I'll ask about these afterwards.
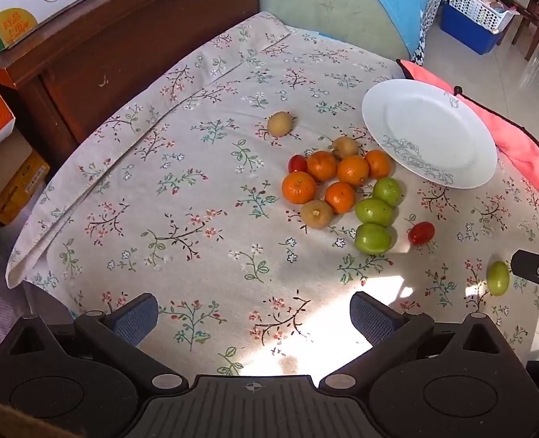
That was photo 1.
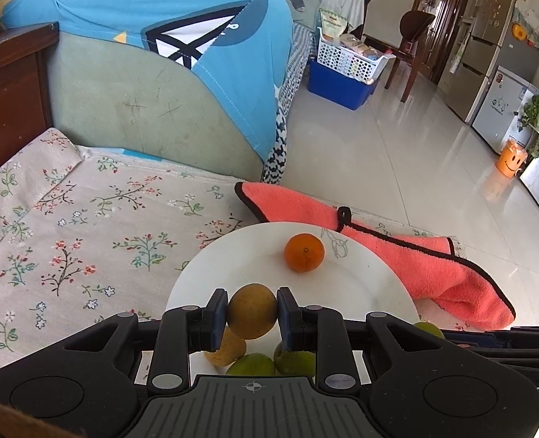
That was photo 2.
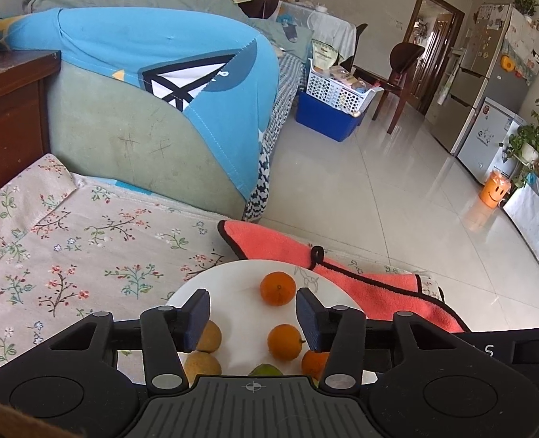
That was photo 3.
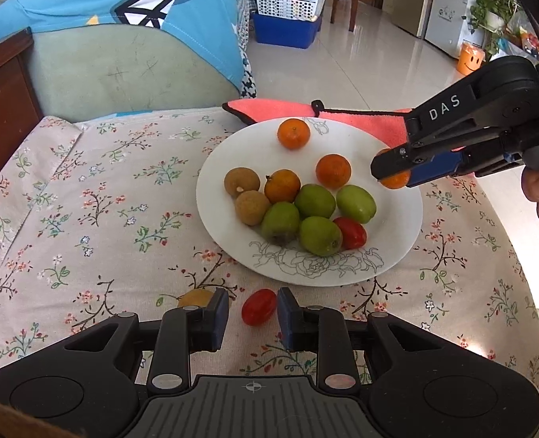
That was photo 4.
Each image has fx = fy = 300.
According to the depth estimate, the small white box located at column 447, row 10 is 177.3 centimetres from the camera.
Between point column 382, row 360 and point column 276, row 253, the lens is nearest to point column 382, row 360.
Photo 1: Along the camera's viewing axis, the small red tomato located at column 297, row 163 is 29.5 centimetres out.
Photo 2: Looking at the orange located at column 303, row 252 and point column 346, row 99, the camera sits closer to the orange located at column 303, row 252.
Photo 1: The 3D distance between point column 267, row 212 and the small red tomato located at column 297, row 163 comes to 5.9 centimetres.
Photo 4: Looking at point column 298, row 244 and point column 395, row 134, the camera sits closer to point column 298, row 244.
